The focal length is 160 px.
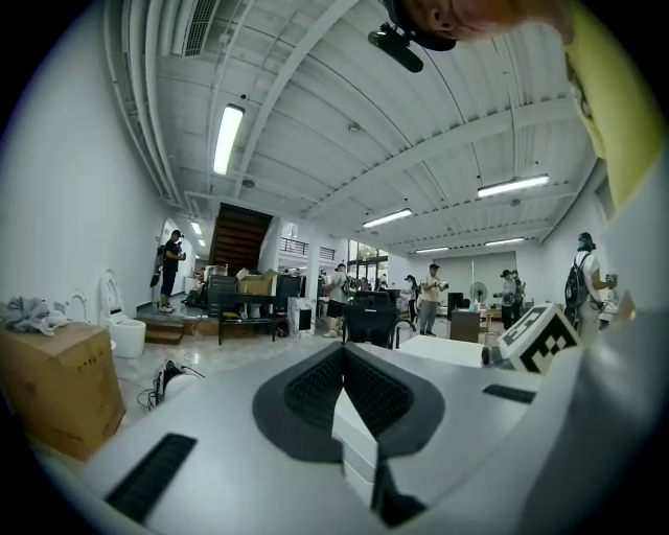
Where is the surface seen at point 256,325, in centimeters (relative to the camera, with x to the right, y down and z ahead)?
(-165.0, 117.6, 285.2)

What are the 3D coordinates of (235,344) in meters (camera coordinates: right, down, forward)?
(-1.671, 1.255, 2.143)

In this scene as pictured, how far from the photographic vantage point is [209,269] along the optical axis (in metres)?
3.170

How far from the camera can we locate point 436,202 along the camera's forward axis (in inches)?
111.24

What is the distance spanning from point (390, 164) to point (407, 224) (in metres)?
2.325

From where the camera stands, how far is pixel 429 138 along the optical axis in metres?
1.459

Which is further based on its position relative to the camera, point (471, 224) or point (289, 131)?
point (471, 224)

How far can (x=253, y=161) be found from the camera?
6.456ft

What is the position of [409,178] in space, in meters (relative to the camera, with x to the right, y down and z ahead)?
(1.138, -1.448, 2.264)

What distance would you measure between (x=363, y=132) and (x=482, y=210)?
3189 millimetres

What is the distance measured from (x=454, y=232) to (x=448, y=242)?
1.727 feet

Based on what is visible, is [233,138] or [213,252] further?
[213,252]

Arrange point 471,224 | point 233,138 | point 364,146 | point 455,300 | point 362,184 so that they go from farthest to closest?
point 455,300, point 471,224, point 362,184, point 364,146, point 233,138

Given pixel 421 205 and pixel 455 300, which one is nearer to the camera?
pixel 421 205

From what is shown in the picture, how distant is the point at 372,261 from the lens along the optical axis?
16.522 feet

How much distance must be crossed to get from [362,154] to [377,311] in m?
2.015

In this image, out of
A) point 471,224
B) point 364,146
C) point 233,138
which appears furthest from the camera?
point 471,224

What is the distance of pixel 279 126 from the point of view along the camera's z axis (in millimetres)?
1444

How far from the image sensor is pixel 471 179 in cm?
194.9

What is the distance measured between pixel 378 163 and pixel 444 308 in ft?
19.470

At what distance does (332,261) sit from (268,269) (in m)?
1.983

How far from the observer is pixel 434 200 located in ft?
9.102

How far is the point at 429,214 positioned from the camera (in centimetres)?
329.7
